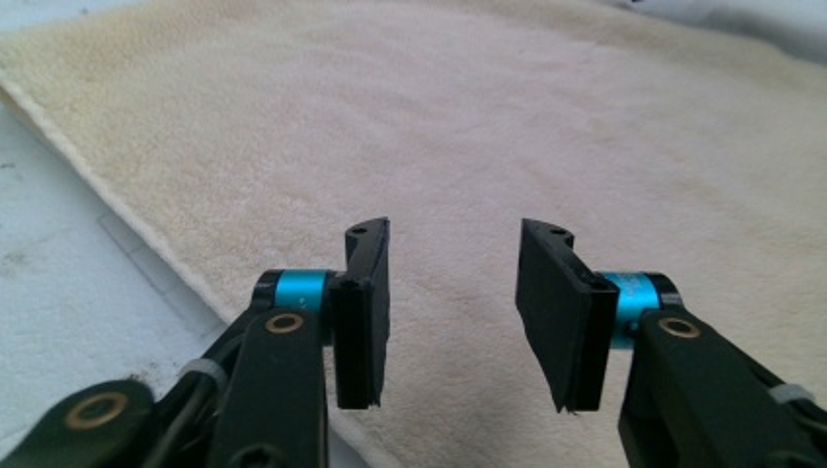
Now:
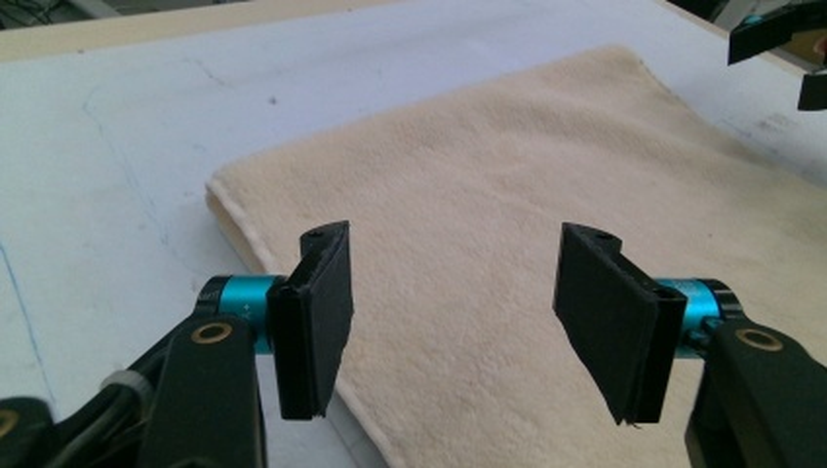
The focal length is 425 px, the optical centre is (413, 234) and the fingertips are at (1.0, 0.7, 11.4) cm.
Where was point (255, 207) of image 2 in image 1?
[32, 76]
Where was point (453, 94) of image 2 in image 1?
out of view
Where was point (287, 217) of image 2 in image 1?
[66, 80]
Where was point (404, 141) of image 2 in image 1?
[204, 13]
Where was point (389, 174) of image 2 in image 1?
[187, 41]
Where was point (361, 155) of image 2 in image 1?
[153, 26]
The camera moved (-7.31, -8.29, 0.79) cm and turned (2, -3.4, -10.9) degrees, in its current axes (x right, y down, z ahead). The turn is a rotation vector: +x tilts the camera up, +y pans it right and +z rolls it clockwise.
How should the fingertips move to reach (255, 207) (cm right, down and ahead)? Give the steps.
Same point in image 1: (32, 76)
Lens distortion: small
Corrected for the turn = (32, 76) rotated by (-2, 3.4, 10.9) degrees = (113, 37)
Parallax in y = 37 - 207 = -170 px
Pixels from centre = 37 - 234 = -197 px
Depth = (focal length * move down - pixels from centre * move ahead) / parallax = (425 * (-8.29) - (-197) * 0.79) / (-170) = (-3523.25 - (-155.63)) / (-170) = -3367.62 / (-170) = 19.8 cm
Right of the camera = (x - centre x) * depth / focal length = (255 - 413) * 19.8 / 425 = -7.4 cm
Down from the camera = (y - centre y) * depth / focal length = (207 - 234) * 19.8 / 425 = -1.3 cm
Offset = (right, down, depth) - fingertips = (-7.4, -1.3, 19.8) - (1.0, 0.7, 11.4) = (-8.4, -2.0, 8.4) cm
Between the fingers? no
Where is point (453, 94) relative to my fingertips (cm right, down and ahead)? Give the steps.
Same point in image 1: out of view, so can't triangulate
Depth ≈ 27.0 cm
Right of the camera = (x - centre x) * depth / focal length = (453 - 413) * 27.0 / 425 = 2.5 cm
Down from the camera = (y - centre y) * depth / focal length = (94 - 234) * 27.0 / 425 = -8.9 cm
Offset = (right, down, depth) - fingertips = (2.5, -8.9, 27.0) - (1.0, 0.7, 11.4) = (1.5, -9.6, 15.6) cm
Between the fingers? no
